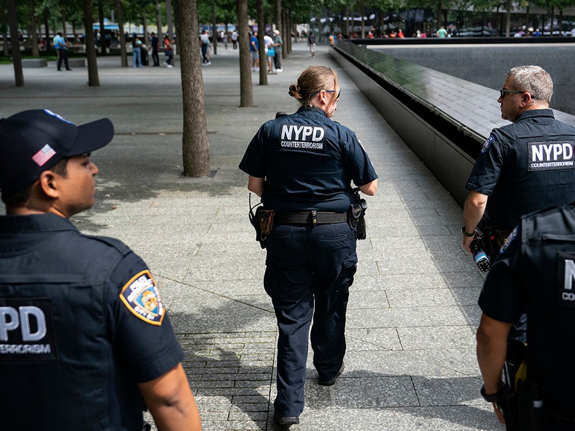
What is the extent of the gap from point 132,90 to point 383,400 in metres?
20.9

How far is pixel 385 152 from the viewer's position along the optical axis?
1237 cm

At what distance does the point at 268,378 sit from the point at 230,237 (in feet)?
10.6

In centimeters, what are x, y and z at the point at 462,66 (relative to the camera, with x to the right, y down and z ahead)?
(779, -664, 3063)

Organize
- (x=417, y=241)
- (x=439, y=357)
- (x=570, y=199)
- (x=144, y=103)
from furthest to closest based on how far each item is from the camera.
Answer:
(x=144, y=103)
(x=417, y=241)
(x=439, y=357)
(x=570, y=199)

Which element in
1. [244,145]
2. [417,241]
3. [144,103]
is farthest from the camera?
[144,103]

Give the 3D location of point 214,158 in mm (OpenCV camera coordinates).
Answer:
(-1225, -955, 11796)

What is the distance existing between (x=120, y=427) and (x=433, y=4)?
75.1 m

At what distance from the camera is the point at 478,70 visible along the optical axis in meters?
30.6

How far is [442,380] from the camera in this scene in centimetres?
435

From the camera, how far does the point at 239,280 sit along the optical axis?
20.7 ft

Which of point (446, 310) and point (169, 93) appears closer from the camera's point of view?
point (446, 310)

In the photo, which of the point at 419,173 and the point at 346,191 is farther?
the point at 419,173

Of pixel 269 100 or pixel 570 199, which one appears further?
pixel 269 100

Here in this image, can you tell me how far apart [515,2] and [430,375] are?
2936 inches

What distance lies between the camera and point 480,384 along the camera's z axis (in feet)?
14.0

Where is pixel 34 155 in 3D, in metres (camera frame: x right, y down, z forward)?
(-0.69, -0.17, 1.96)

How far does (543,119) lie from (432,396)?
1.75 metres

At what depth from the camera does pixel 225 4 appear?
40.1 m

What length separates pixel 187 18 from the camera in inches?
408

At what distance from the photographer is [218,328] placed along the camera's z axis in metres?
5.28

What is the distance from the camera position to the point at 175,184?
33.1ft

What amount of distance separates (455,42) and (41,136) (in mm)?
35067
